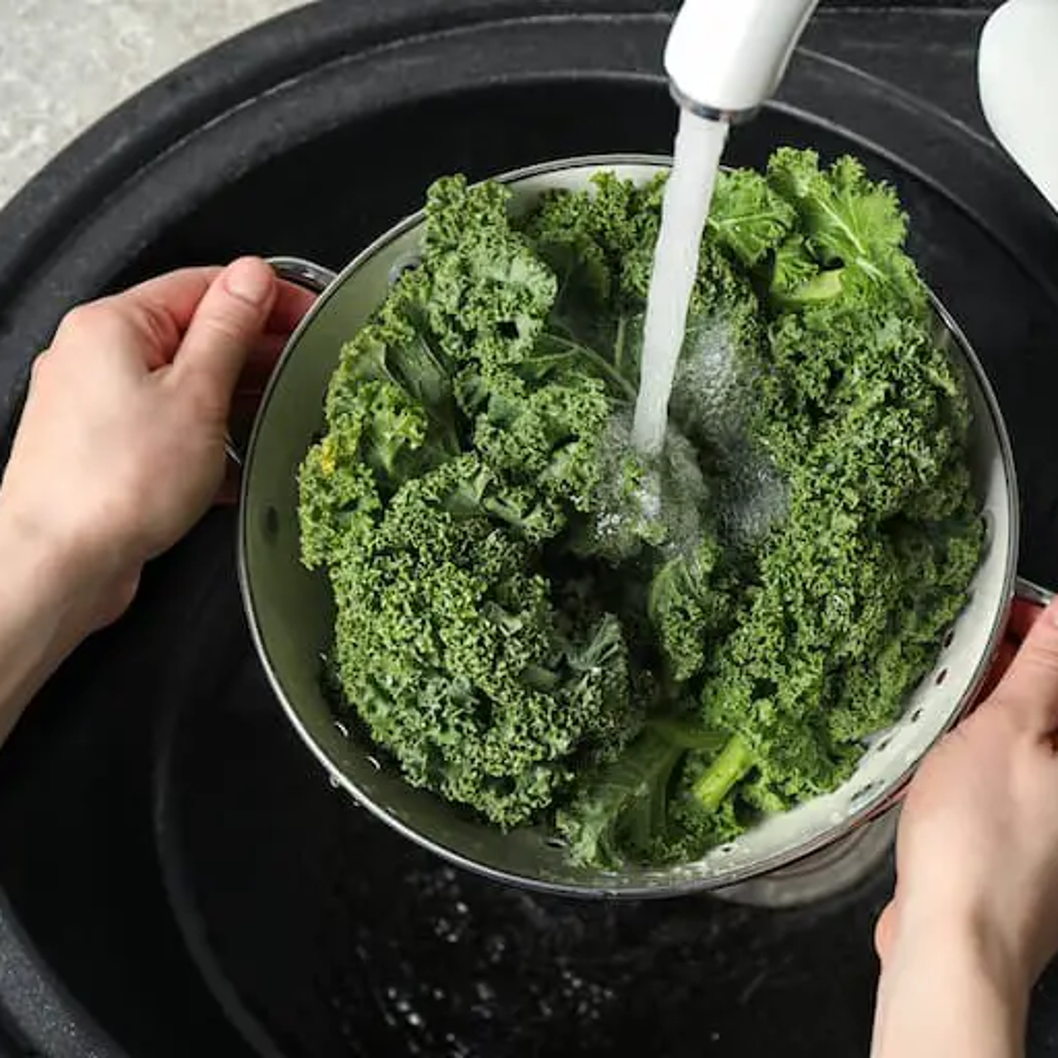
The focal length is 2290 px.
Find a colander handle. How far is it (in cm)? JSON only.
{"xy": [302, 282], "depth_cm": 75.1}
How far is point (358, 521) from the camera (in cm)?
63.8
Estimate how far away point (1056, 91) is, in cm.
57.8
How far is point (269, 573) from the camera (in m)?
0.679
